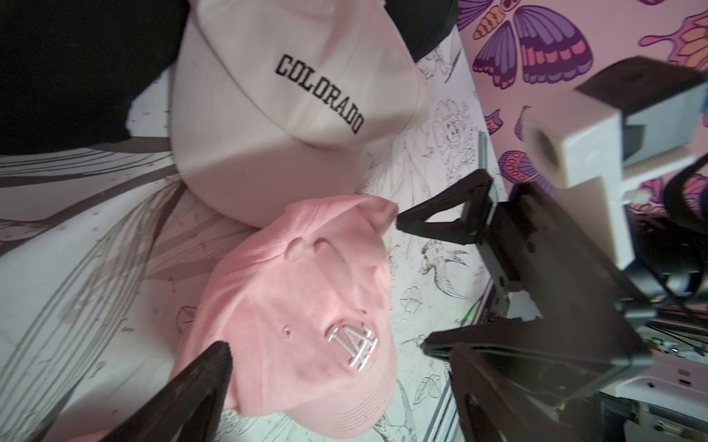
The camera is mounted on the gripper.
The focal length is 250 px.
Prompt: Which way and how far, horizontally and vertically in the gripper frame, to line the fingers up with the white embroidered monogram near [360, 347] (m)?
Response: right 0.014 / down 0.092

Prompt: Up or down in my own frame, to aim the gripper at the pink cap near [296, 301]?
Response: down

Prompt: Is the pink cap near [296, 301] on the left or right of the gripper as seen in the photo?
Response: left

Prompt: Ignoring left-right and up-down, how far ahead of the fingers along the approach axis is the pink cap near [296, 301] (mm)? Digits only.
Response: 73

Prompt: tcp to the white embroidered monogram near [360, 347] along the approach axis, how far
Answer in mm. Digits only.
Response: 72

